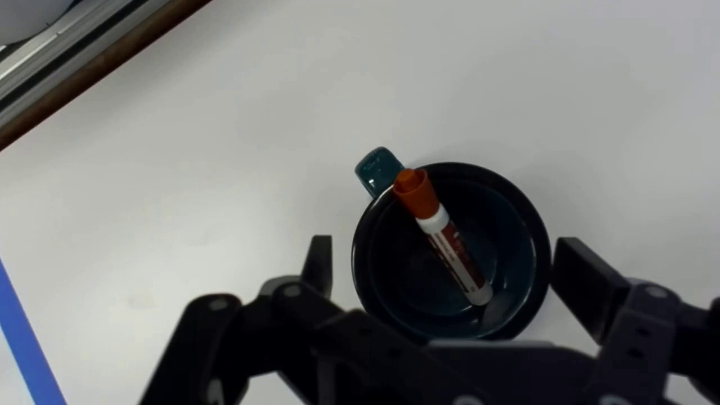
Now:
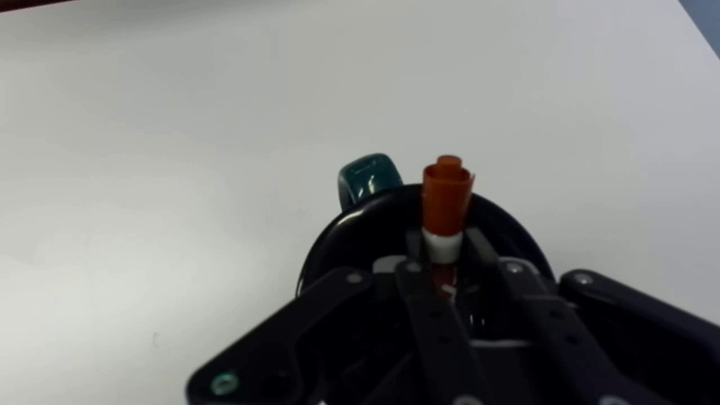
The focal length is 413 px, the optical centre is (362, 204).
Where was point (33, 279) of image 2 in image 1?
[159, 317]
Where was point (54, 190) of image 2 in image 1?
[141, 250]
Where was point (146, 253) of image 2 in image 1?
[226, 271]
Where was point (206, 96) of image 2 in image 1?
[215, 133]
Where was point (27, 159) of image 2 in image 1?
[110, 234]
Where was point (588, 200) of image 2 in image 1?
[554, 102]
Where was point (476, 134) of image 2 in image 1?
[443, 79]
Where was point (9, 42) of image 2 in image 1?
[50, 147]
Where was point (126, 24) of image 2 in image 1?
[127, 96]
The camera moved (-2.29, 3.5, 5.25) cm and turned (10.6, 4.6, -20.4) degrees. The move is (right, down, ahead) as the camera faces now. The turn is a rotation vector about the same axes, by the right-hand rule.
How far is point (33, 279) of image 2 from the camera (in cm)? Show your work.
In image 1: (159, 317)
Lens distortion: small
Without the rotation = (159, 317) rotated by (-10.6, -4.6, 20.4) degrees = (59, 315)
Disparity in y = 315 - 279 = 36 px
Pixels from centre = 315 - 204 = 111 px
Depth = (focal length * move down - pixels from centre * move ahead) / disparity = (413 * 3.5 - 111 * 5.25) / 36 = (1445.5 - 582.75) / 36 = 862.75 / 36 = 24.0 cm
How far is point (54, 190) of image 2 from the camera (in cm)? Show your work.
In image 1: (141, 250)
Lens distortion: small
Without the rotation = (141, 250) rotated by (-10.6, -4.6, 20.4) degrees = (75, 239)
Disparity in y = 239 - 190 = 49 px
Pixels from centre = 239 - 204 = 35 px
Depth = (focal length * move down - pixels from centre * move ahead) / disparity = (413 * 3.5 - 35 * 5.25) / 49 = (1445.5 - 183.75) / 49 = 1261.75 / 49 = 25.8 cm
